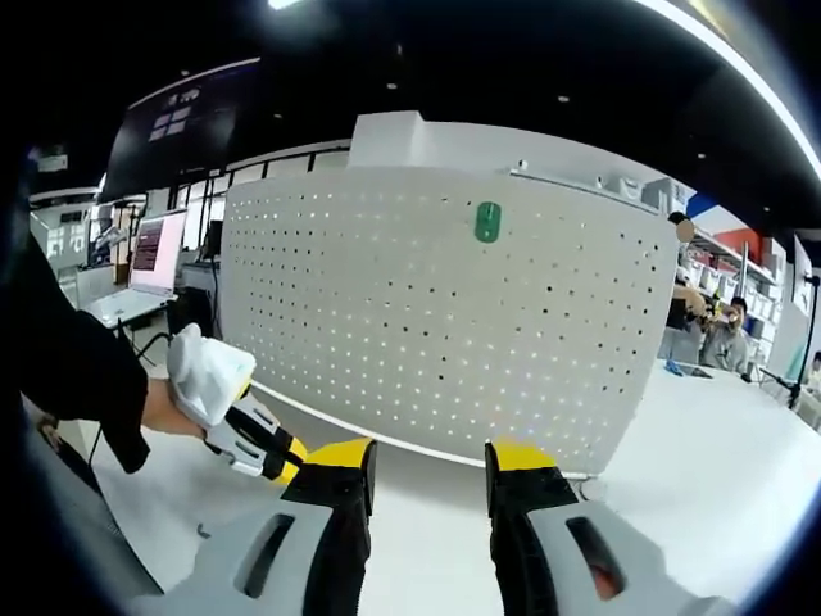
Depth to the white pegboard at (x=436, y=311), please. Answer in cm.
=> 30.8 cm
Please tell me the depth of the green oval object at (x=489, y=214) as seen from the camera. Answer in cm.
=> 27.0 cm
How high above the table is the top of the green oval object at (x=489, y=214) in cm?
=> 33.0 cm
